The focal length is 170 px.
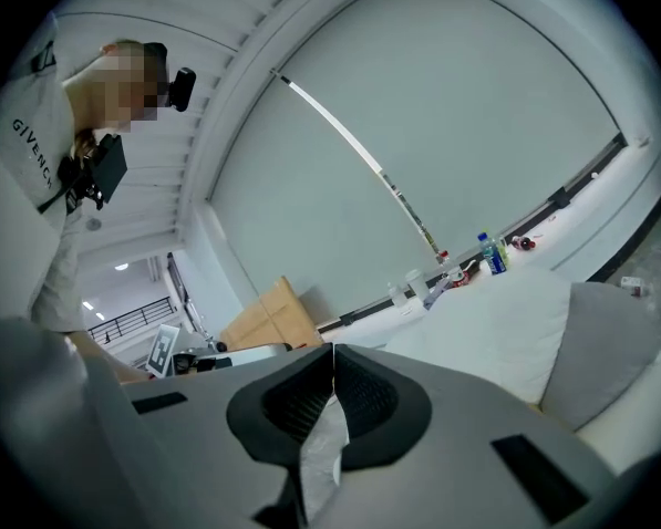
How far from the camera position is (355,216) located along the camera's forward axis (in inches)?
42.90

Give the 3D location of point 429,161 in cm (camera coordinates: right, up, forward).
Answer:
(57.0, 59.5, 77.6)

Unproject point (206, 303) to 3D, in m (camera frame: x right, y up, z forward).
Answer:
(-2.255, -0.729, 2.570)

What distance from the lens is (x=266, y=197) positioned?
1450 millimetres

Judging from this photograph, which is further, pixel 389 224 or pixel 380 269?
pixel 380 269

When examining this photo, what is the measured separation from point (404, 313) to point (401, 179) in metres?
0.818

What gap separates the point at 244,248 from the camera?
183.6cm

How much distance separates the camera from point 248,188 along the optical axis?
5.075 feet

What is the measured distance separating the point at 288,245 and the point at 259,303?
0.638m

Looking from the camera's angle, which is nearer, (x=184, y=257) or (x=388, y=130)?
(x=388, y=130)

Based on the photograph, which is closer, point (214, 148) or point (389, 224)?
point (389, 224)

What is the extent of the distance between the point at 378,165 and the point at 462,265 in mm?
824

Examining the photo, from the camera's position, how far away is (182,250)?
2.695 meters

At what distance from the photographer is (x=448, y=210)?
2.639 ft

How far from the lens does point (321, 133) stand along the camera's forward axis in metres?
1.024

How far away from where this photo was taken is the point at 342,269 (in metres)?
1.254

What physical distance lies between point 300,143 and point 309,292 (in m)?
1.278

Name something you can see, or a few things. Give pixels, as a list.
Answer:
- pale cloth (320,452)
